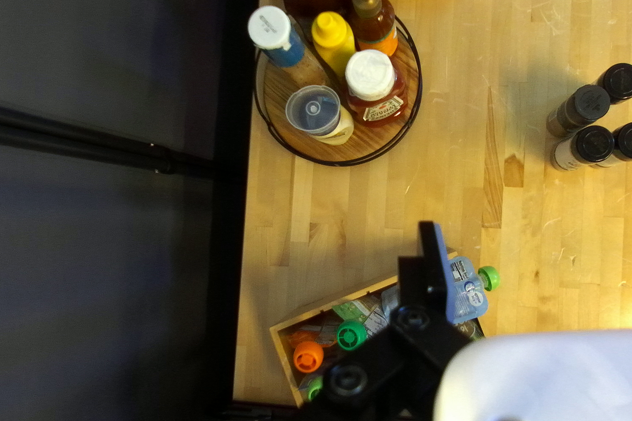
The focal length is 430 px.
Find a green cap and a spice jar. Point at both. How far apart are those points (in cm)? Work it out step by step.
Green cap: at (351, 332), depth ~ 49.1 cm
Spice jar: at (585, 147), depth ~ 51.7 cm
Offset in the image plane ~ 34.9 cm
Depth offset = 51.7 - 49.1 = 2.6 cm
Distance = sqrt(offset in the image plane**2 + depth offset**2) = sqrt(34.9**2 + 2.6**2) = 35.0 cm
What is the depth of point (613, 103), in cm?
53.4
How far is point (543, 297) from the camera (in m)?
0.619
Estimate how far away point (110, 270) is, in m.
0.604
